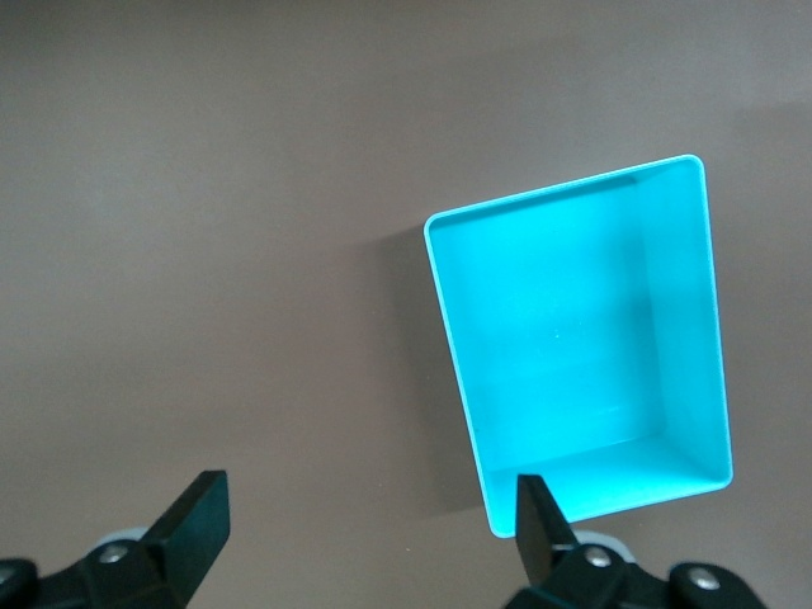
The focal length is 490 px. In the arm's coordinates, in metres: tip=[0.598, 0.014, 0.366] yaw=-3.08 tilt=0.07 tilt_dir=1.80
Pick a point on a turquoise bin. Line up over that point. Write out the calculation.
Turquoise bin: pixel (576, 291)
Spot straight below the gripper: (391, 299)
Error right in the image ≈ 0.200 m
Error up in the image ≈ 0.007 m
Image right, in the arm's axes = (cos(yaw), sin(yaw)) = (cos(-3.08), sin(-3.08)) = (-0.998, -0.062)
Image up, in the arm's axes = (-sin(yaw), cos(yaw)) = (0.062, -0.998)
Move = error right * image right + error up * image up = 0.200 * (-0.998, -0.062) + 0.007 * (0.062, -0.998) = (-0.199, -0.019) m
Goal = tip + move = (0.598, 0.014) + (-0.199, -0.019) = (0.399, -0.005) m
Length of the move = sqrt((-0.199)^2 + (-0.019)^2) = 0.200 m
Lined up before moving (within 0.02 m)? 0.200 >= 0.02, so no
